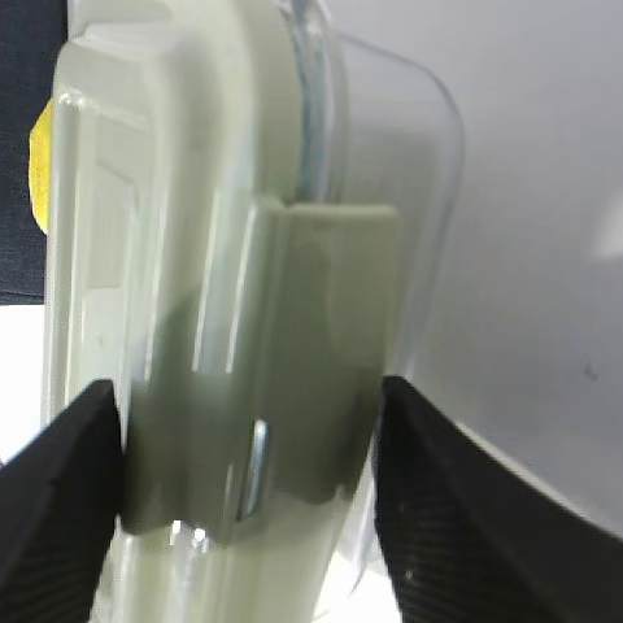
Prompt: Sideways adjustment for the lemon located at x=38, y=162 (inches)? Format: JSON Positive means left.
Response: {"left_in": 3.1}

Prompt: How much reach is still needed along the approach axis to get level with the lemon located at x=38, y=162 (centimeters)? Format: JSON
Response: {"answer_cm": 15.8}

